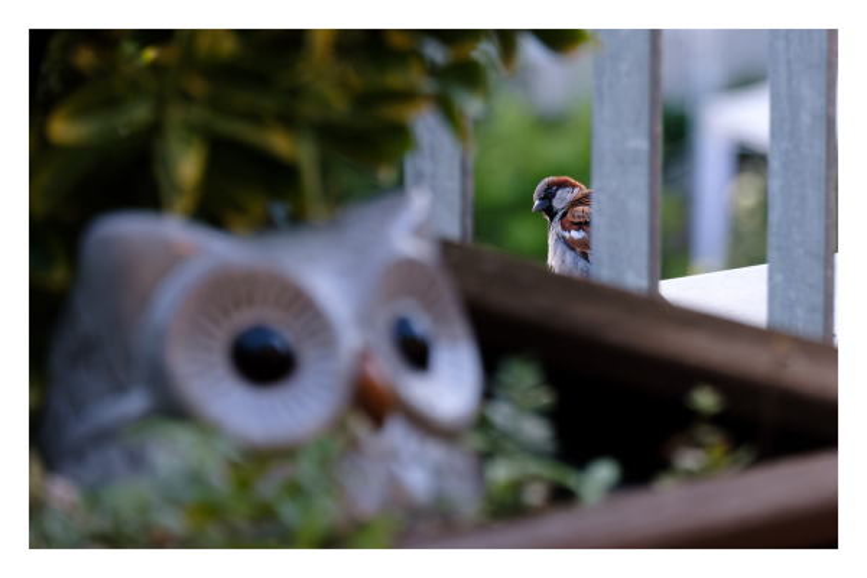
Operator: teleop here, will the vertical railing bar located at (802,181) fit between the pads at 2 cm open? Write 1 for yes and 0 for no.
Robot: 0
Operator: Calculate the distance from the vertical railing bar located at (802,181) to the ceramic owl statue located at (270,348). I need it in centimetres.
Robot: 35.0 cm
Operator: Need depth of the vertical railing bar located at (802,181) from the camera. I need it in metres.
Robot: 0.787 m
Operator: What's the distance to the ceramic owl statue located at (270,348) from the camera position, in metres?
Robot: 0.607 m
